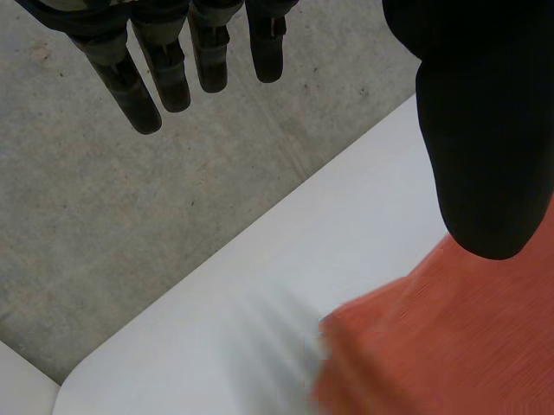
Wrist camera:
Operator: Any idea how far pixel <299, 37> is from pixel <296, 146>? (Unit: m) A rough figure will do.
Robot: Around 0.20 m, point to point.
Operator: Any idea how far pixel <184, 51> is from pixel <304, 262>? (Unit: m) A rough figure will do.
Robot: Around 0.40 m, point to point.
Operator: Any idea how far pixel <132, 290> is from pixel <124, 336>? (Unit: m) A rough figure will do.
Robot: Around 0.08 m, point to point.
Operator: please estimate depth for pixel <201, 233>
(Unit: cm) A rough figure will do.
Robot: Depth: 62 cm.
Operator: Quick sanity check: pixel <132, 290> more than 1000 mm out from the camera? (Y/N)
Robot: N.
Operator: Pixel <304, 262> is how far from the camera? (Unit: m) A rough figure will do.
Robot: Somewhere near 0.44 m.
